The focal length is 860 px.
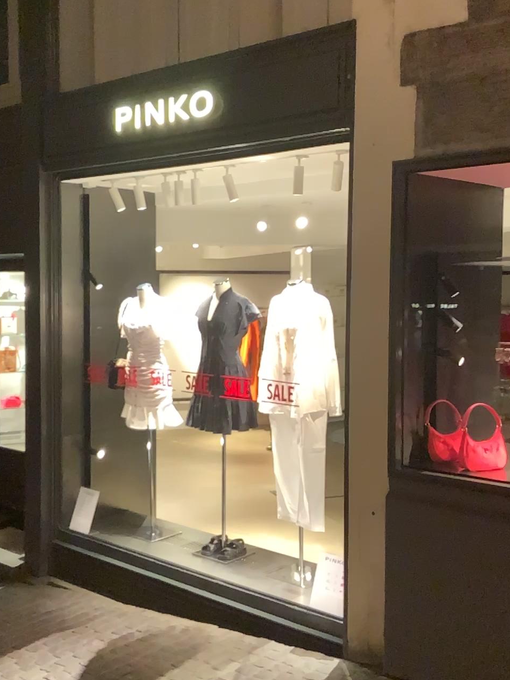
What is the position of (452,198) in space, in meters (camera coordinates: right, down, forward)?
(1.00, -0.72, 4.38)

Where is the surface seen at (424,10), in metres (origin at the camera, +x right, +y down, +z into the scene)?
(0.75, -1.46, 3.81)

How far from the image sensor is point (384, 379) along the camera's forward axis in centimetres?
401

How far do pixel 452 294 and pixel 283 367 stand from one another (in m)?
1.00

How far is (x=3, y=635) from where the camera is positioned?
4.75m

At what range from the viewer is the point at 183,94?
4.80 meters

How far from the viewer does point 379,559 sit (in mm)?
4082

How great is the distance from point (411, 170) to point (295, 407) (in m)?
1.35

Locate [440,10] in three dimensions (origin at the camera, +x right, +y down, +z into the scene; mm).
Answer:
(808, -1440, 3756)

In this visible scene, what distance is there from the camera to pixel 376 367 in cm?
403

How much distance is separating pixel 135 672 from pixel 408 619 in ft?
4.38

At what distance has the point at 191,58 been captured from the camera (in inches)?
188

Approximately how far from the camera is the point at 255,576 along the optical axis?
5003 mm

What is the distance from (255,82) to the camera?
4.49m

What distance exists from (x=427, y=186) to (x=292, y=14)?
1.12 m

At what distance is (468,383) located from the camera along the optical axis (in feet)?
14.2
